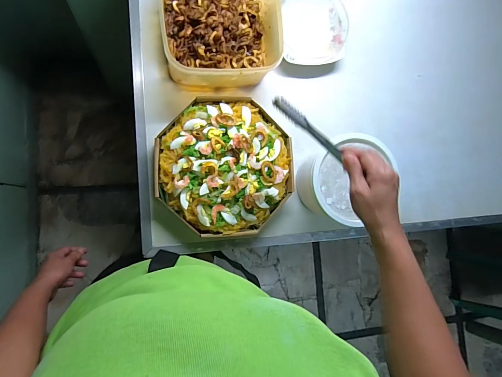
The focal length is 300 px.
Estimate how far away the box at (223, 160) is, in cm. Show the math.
Opposite edges: (223, 99), (223, 238)
Actual size ≈ 26.0 cm
Size in the image = 238 − 99 = 139 px
Depth = focal length × actual size / size in the image = 300 × 26.0 / 139 = 56.1 cm
